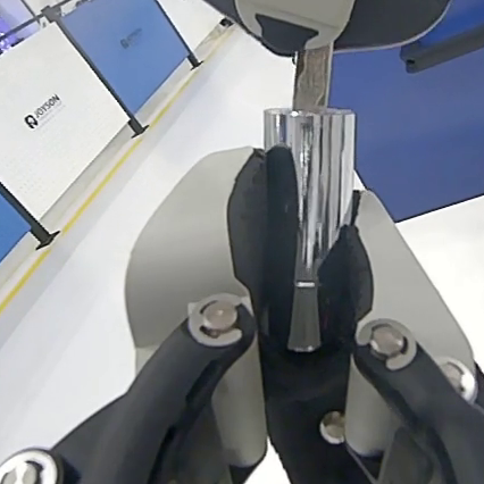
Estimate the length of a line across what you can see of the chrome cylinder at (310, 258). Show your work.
Physical span ≈ 5.0 cm
Opposite edges: (310, 109), (310, 351)
Span in pixels = 351 - 109 = 242 px
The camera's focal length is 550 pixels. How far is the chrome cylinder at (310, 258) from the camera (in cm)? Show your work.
Distance from the camera = focal length * physical span / span in pixels = 550 * 5.0 / 242 = 11.4 cm
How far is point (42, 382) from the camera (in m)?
2.17
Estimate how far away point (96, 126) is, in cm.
431.3
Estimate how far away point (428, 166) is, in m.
0.70
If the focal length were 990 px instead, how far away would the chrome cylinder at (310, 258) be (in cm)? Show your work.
Distance from the camera = focal length * physical span / span in pixels = 990 * 5.0 / 242 = 20.5 cm
